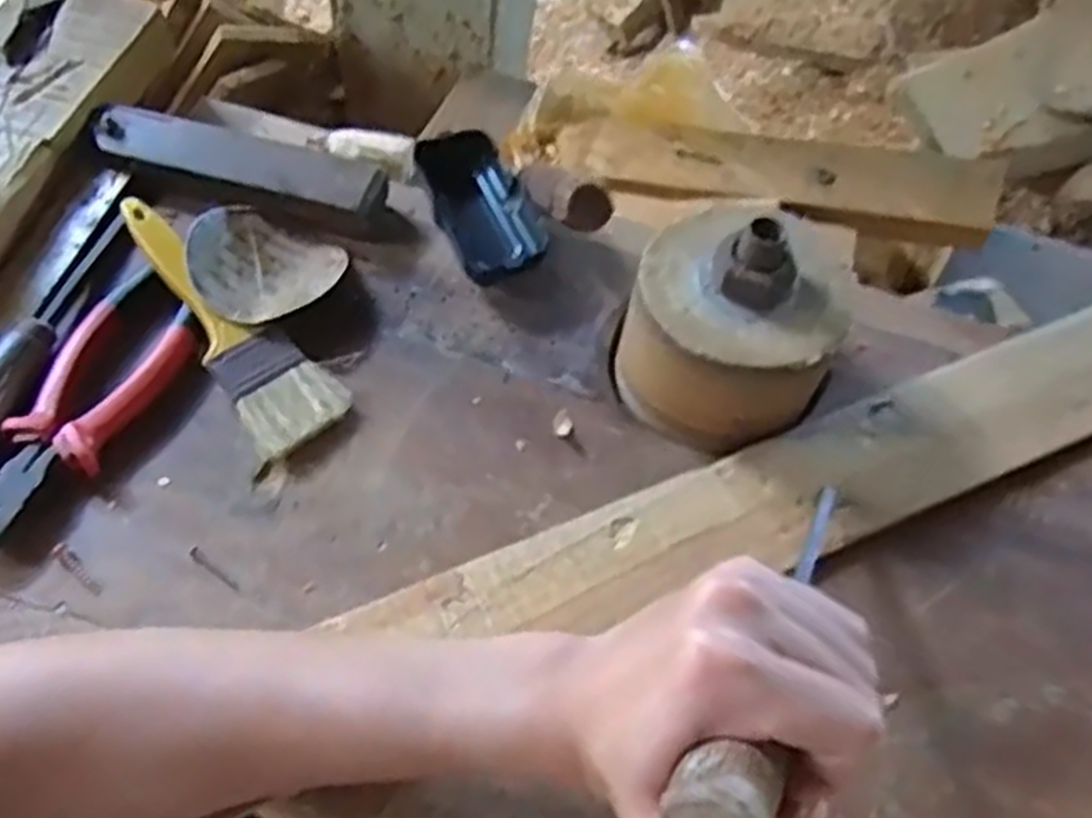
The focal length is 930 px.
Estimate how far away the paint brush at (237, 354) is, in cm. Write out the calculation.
Edge pixels: (128, 197), (299, 447)
Real size across the view ≈ 16.5 cm
Apparent size = sqrt((299 - 128)^2 + (447 - 197)^2) = 303 px
Distance from the camera = focal length * real size / apparent size = 930 * 16.5 / 303 = 50.6 cm
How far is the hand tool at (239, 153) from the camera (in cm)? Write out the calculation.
Edge pixels: (90, 125), (385, 195)
Real size across the view ≈ 18.2 cm
Apparent size = sqrt((385 - 90)^2 + (195 - 125)^2) = 303 px
Distance from the camera = focal length * real size / apparent size = 930 * 18.2 / 303 = 55.9 cm
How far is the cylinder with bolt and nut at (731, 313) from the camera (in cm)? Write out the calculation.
Edge pixels: (728, 203), (728, 452)
Real size across the view ≈ 12.3 cm
Apparent size = 452 - 203 = 249 px
Distance from the camera = focal length * real size / apparent size = 930 * 12.3 / 249 = 45.9 cm
